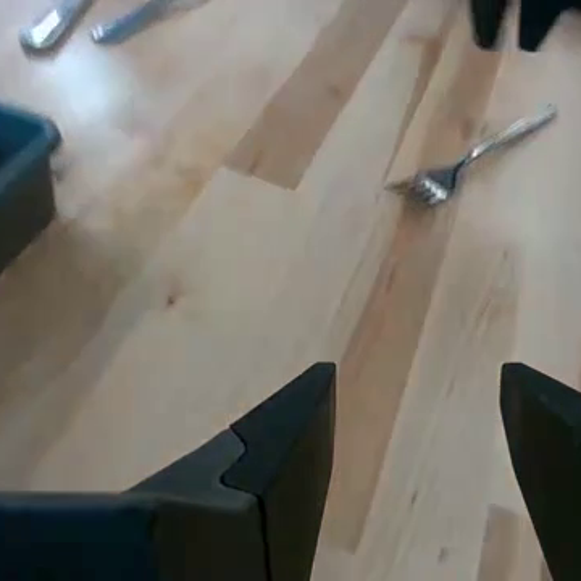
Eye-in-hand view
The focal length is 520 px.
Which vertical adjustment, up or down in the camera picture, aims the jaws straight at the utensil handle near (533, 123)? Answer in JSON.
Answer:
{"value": "up"}
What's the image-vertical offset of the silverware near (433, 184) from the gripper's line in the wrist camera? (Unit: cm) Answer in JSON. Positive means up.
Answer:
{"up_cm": 1.1}
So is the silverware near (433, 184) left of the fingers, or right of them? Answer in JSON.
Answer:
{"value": "right"}
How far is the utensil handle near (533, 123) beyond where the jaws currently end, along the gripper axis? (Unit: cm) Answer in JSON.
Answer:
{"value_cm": 27.8}
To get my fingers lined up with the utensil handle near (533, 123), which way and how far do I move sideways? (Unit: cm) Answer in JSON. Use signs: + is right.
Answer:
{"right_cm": 10.0}
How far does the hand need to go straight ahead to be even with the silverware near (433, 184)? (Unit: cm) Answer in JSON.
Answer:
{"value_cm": 21.1}
